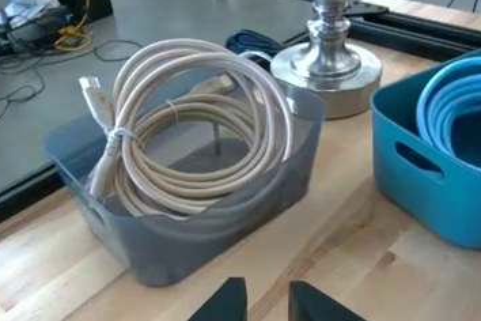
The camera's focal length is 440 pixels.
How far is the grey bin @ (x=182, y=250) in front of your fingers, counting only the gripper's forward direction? approximately 0.190m
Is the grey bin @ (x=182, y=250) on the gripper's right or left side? left
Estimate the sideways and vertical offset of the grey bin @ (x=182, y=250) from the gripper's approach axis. 0.042m left / 0.071m down
